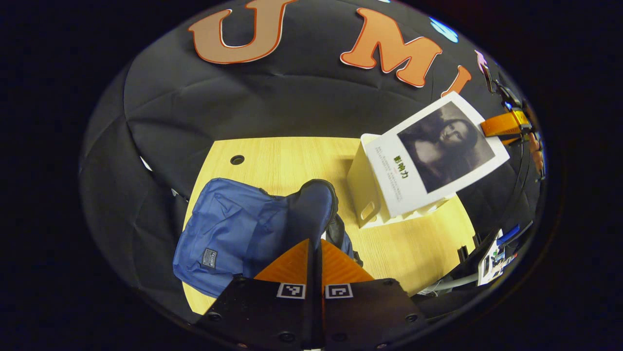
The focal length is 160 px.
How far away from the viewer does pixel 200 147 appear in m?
0.565

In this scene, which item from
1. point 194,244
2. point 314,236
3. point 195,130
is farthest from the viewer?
point 195,130

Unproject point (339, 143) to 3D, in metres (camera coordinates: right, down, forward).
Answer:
(0.132, -0.184, 0.683)

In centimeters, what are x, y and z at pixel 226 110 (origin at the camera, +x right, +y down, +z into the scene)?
(-31.0, -28.6, 46.5)

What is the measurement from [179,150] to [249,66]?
0.484 m

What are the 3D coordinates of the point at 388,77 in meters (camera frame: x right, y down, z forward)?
(0.275, -0.407, 0.389)

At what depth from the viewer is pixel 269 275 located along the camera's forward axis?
79mm

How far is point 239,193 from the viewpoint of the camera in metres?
0.356

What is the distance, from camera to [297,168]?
1.846ft

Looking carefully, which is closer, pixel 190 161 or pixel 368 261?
pixel 368 261

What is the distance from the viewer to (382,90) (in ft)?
1.470

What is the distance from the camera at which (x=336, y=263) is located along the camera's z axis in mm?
97

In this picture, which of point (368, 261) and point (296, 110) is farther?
point (296, 110)

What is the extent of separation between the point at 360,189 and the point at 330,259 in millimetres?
361

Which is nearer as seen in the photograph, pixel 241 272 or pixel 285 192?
pixel 241 272

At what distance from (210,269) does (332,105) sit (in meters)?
0.677

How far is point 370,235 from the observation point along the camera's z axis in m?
0.410

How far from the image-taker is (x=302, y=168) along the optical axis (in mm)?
565

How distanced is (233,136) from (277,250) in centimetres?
55.3

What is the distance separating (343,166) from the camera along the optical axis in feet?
1.948

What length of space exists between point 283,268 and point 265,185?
0.433m

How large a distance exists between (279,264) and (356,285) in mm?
56

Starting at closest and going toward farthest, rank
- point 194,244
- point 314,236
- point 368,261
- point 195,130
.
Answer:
point 314,236 → point 194,244 → point 368,261 → point 195,130
